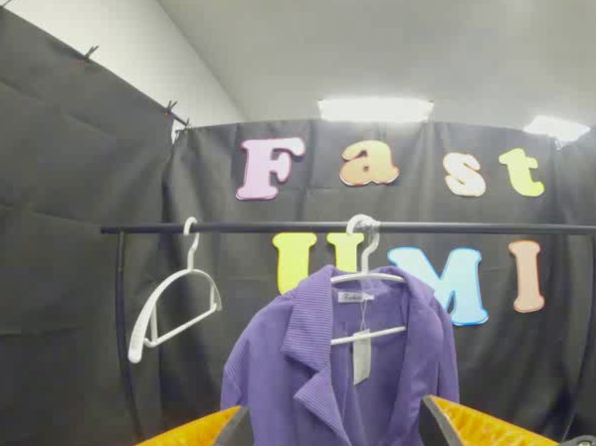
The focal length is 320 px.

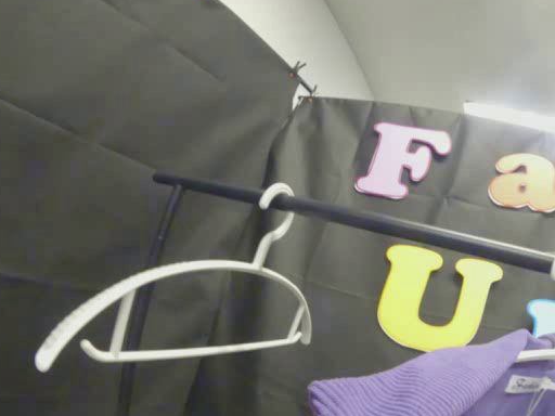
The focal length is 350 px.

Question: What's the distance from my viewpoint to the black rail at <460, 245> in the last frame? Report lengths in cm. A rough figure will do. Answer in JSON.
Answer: {"estimate_cm": 26}

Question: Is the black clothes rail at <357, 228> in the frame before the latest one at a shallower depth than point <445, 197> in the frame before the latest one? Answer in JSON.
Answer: {"estimate": true}

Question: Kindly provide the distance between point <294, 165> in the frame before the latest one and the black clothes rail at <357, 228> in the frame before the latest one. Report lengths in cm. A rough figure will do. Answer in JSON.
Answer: {"estimate_cm": 90}

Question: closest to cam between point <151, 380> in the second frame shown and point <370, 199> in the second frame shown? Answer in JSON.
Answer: {"estimate": "point <151, 380> in the second frame shown"}

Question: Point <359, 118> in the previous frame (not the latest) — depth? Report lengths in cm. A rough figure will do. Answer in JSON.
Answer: {"estimate_cm": 137}

